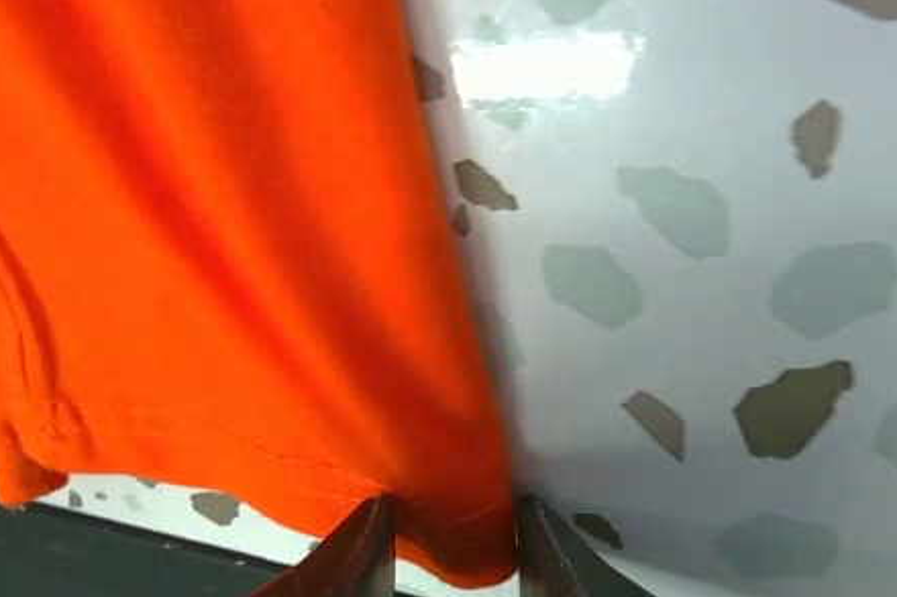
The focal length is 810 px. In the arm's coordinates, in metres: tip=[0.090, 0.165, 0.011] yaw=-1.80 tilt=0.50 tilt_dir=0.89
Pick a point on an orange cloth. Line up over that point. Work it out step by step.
Orange cloth: pixel (123, 225)
Spot straight below the gripper: (455, 512)
Error right in the image ≈ -0.064 m
Error up in the image ≈ 0.046 m
Image right, in the arm's axes = (cos(yaw), sin(yaw)) = (cos(-1.80), sin(-1.80)) = (-0.227, -0.974)
Image up, in the arm's axes = (-sin(yaw), cos(yaw)) = (0.974, -0.227)
Move = error right · image right + error up · image up = -0.064 · (-0.227, -0.974) + 0.046 · (0.974, -0.227) = (0.059, 0.052) m
New position = tip + move = (0.090, 0.165) + (0.059, 0.052) = (0.149, 0.217) m
Distance to move = √(0.059² + 0.052²) = 0.079 m
Lined up before the move (within 0.02 m)? 0.079 ≥ 0.02, so no
